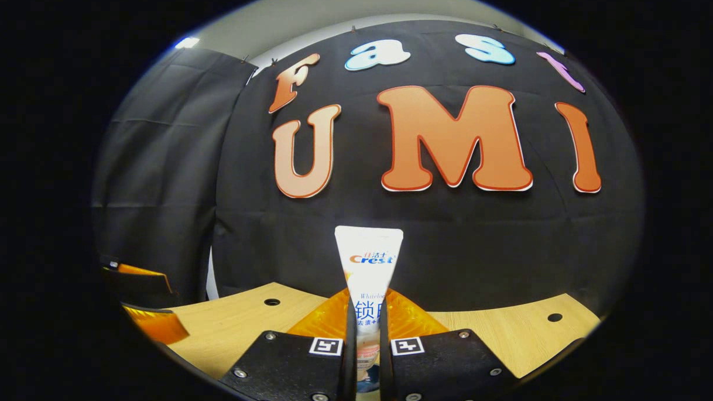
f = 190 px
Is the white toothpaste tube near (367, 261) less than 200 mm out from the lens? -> yes
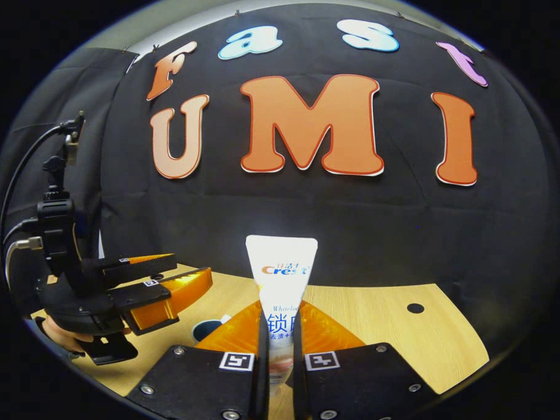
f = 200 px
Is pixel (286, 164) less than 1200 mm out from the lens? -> yes
